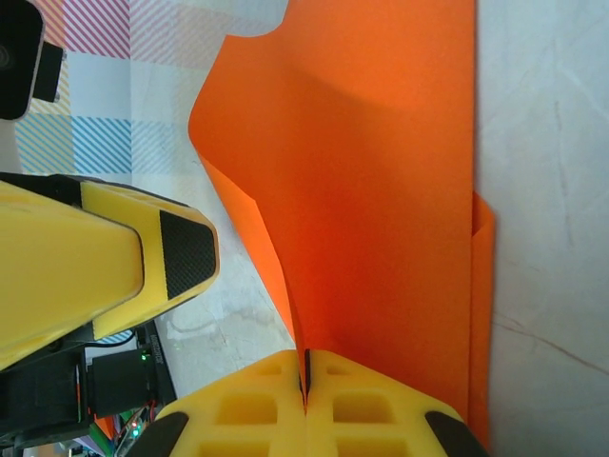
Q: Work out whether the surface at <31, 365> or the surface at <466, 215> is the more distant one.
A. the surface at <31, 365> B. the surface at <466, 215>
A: A
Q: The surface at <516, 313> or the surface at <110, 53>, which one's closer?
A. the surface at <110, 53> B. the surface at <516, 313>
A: B
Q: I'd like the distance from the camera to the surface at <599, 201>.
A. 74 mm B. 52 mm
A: B
